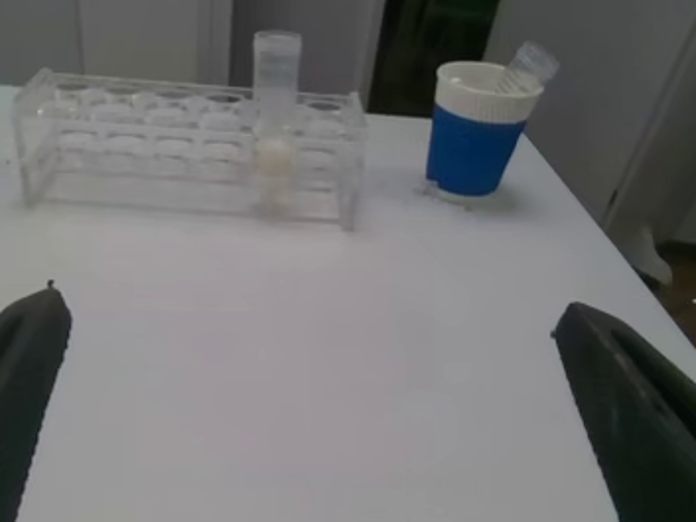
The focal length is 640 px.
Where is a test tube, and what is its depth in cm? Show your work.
Location: (533, 65)
Endpoints: (513, 94), (545, 49)
Size in the image = √((545 - 513)² + (94 - 49)²) = 55 px
Actual size ≈ 4.0 cm
Distance from the camera = focal length · actual size / size in the image = 640 · 4.0 / 55 = 46.5 cm
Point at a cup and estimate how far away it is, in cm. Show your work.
Location: (482, 115)
Endpoints: (474, 196), (492, 63)
Size in the image = √((492 - 474)² + (196 - 63)²) = 134 px
Actual size ≈ 10.2 cm
Distance from the camera = focal length · actual size / size in the image = 640 · 10.2 / 134 = 48.7 cm
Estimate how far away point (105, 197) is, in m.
0.47
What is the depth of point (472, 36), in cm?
232.2
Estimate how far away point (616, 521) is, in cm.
27.8
